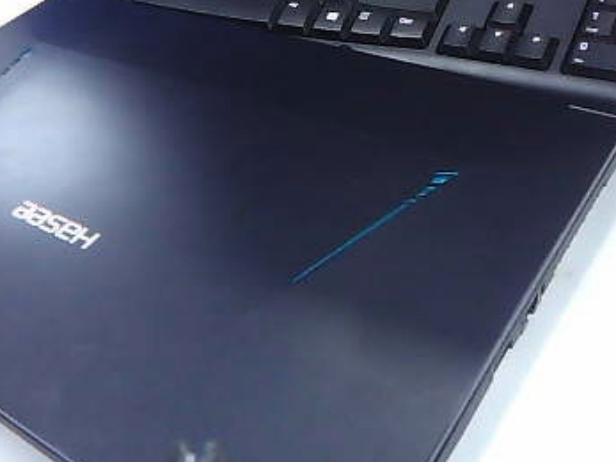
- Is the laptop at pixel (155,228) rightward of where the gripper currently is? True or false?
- False
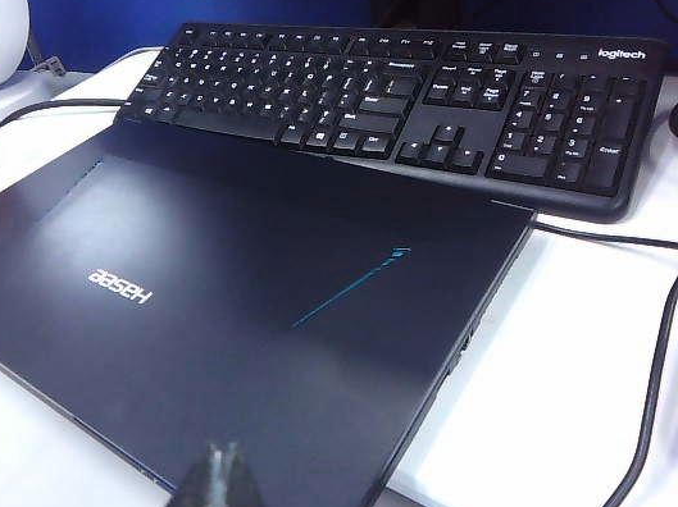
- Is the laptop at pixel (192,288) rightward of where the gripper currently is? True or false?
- False
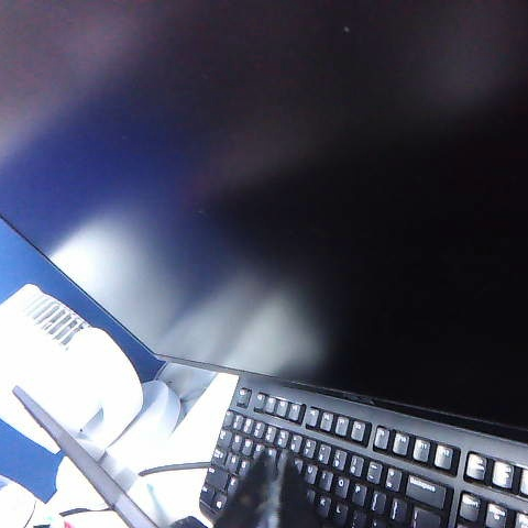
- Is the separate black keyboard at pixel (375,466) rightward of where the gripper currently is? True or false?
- True
